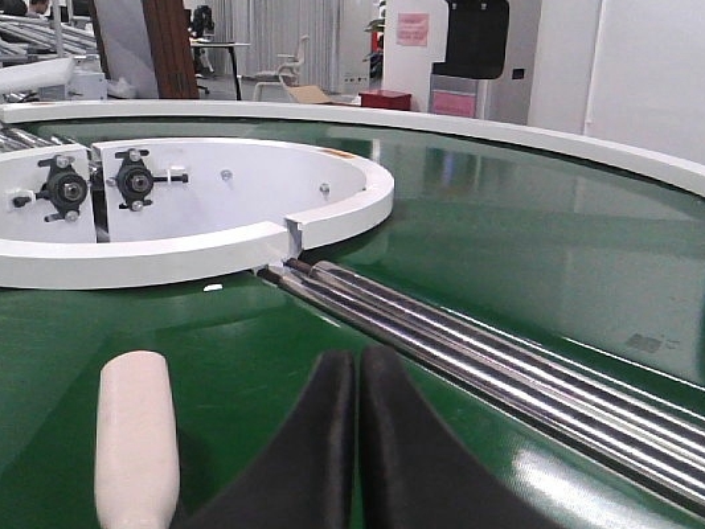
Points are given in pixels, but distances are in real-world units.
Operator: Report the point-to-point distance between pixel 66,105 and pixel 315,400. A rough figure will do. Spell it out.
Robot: Five feet.
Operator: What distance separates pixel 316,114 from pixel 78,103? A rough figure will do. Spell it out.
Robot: Two feet.
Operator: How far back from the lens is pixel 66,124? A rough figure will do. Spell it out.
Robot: Five feet.
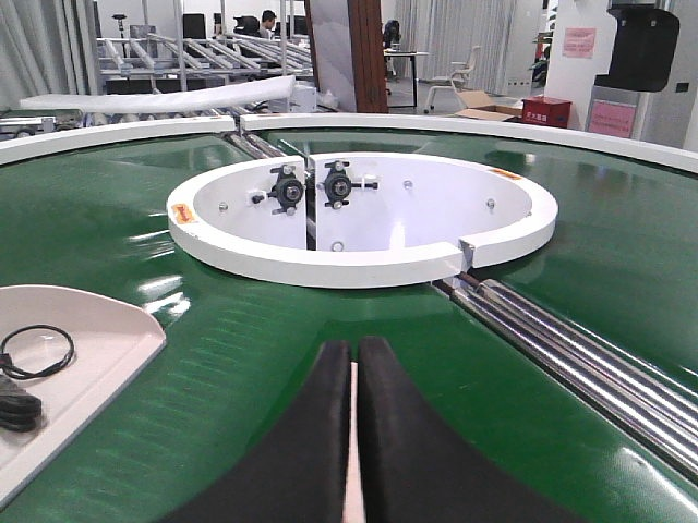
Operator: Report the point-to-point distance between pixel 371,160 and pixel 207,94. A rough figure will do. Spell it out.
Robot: Three feet.
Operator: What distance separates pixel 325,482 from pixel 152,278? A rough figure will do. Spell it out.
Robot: Two feet.
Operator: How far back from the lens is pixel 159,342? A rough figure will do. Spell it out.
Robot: Two feet.
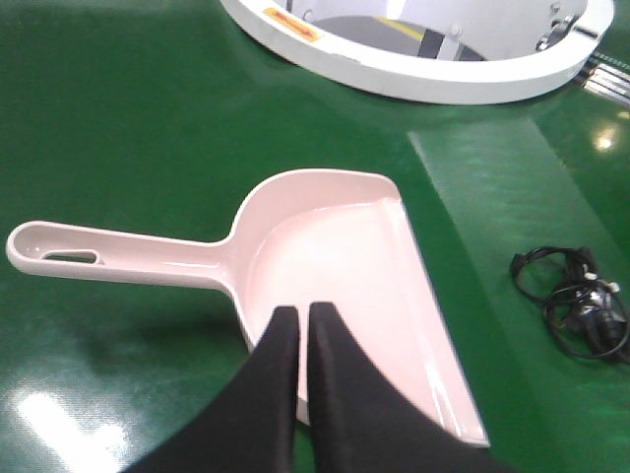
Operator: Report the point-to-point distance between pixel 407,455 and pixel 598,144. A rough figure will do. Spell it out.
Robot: Two feet.
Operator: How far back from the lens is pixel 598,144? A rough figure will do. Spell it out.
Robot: Two feet.
